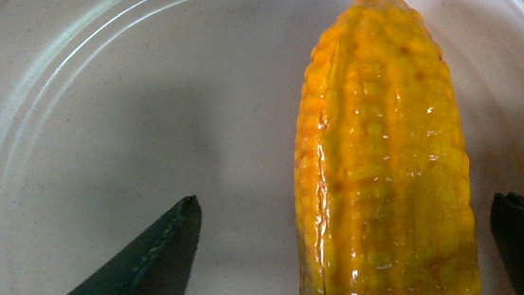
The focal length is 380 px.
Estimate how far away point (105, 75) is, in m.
0.129
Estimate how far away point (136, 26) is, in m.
0.129
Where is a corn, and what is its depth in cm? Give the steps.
Position in the image: (384, 172)
Edge pixels: (295, 165), (469, 163)
Span in pixels = √((469 − 295)² + (165 − 163)²) = 174 px
True span ≈ 4.0 cm
Depth = focal length × true span ÷ span in pixels = 380 × 4.0 ÷ 174 = 8.7 cm
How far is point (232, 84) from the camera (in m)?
0.124
